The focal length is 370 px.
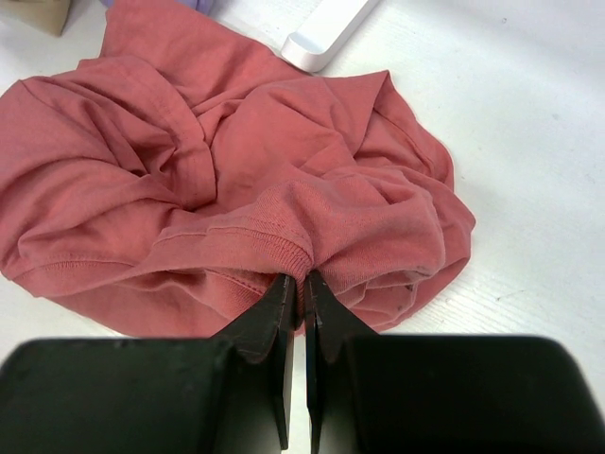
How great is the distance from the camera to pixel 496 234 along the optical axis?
10.64 inches

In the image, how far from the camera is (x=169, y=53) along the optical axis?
0.869 ft

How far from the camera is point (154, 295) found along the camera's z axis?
253mm

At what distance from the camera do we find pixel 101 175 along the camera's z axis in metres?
0.23

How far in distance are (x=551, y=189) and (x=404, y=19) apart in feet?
0.57

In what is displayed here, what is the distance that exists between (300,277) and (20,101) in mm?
223

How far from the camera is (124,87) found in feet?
0.86

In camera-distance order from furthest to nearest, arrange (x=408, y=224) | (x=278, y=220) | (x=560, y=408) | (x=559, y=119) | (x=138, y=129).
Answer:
1. (x=559, y=119)
2. (x=138, y=129)
3. (x=408, y=224)
4. (x=278, y=220)
5. (x=560, y=408)

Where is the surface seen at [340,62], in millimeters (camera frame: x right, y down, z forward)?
(33, -129, 294)

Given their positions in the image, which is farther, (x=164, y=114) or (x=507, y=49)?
(x=507, y=49)

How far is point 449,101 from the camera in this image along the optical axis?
0.28m

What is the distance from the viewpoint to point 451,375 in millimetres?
32

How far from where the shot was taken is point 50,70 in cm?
31.6

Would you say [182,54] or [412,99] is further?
[412,99]

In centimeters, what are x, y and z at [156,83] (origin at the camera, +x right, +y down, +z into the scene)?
(-10.1, -10.1, 26.2)

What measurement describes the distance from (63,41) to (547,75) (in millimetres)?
397

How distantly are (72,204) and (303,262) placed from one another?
0.540 feet

